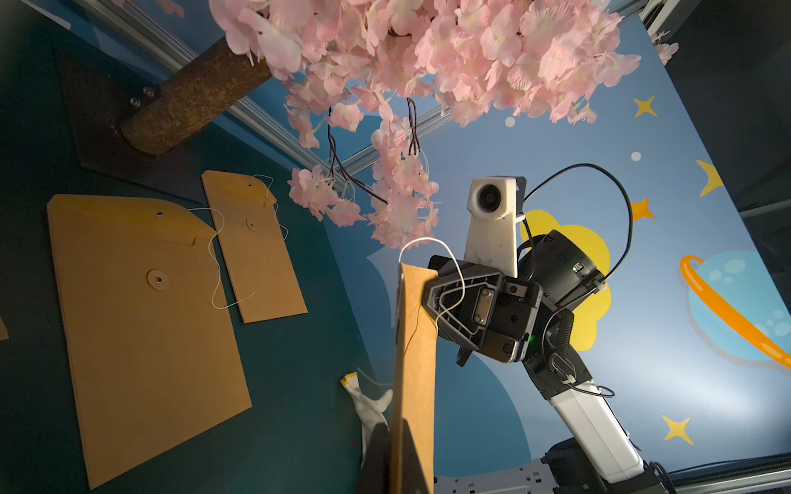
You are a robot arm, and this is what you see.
Measured sideways from the fingers, the position of the large envelope near x=157, y=376 is 236 millimetres left.
The forward offset of the large envelope near x=157, y=376 from the gripper's fingertips along the gripper's pointing direction is 143 millimetres.
